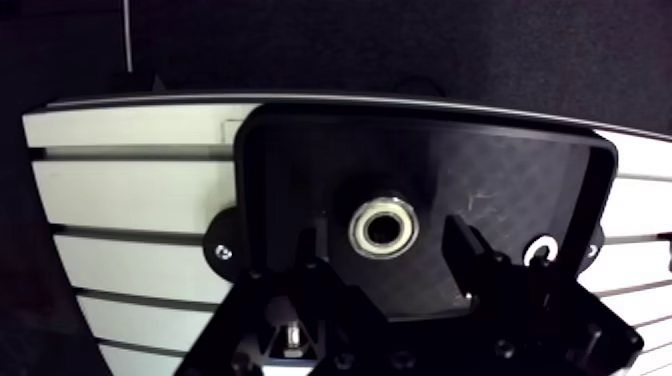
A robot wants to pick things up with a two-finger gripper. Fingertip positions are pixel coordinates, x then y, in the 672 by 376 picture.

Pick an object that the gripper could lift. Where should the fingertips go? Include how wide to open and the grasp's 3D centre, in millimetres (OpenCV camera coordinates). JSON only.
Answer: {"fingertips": [[456, 150], [465, 92]], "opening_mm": 28, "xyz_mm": [65, -32, 168]}

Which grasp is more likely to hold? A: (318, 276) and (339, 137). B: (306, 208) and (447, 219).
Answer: B

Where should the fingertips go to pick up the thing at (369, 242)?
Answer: [[327, 235], [433, 201]]

